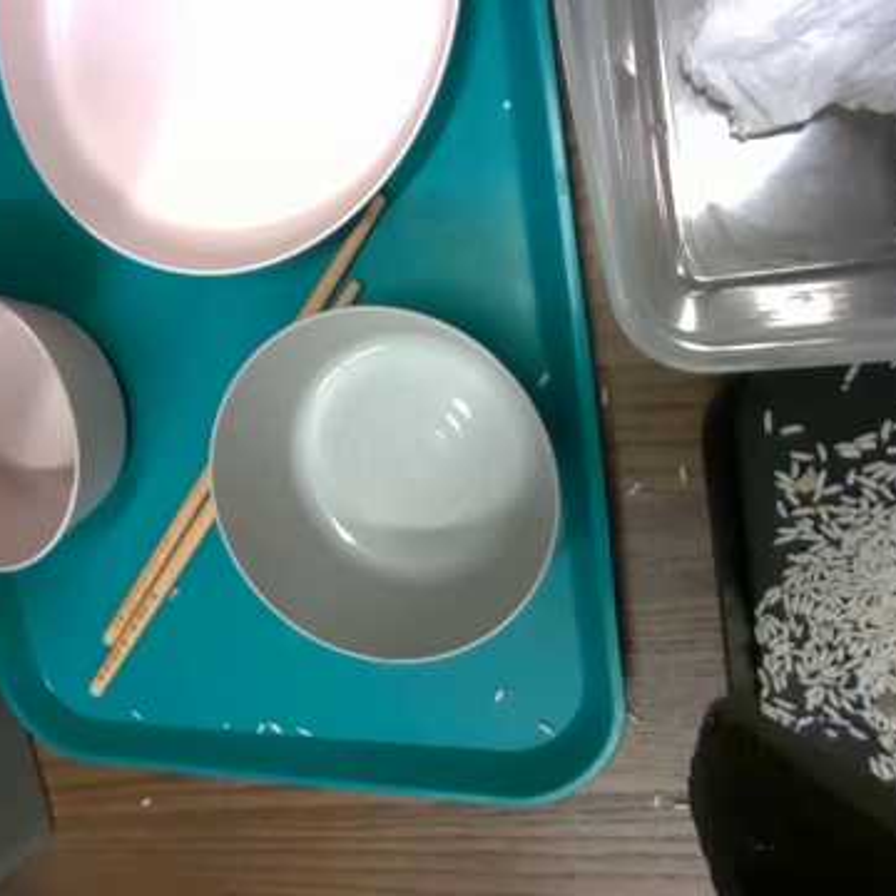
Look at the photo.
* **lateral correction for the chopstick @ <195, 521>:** Left
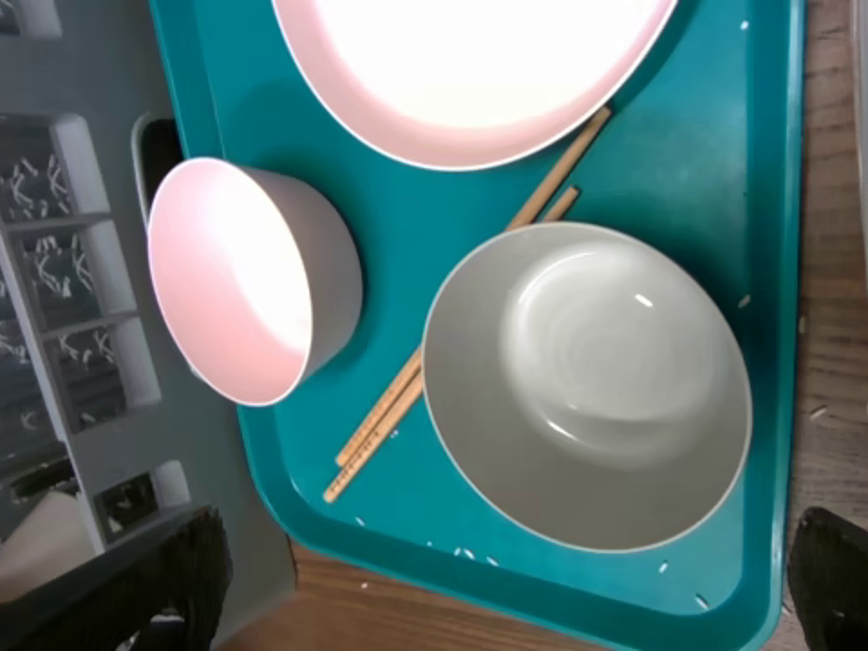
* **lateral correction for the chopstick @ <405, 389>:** Left
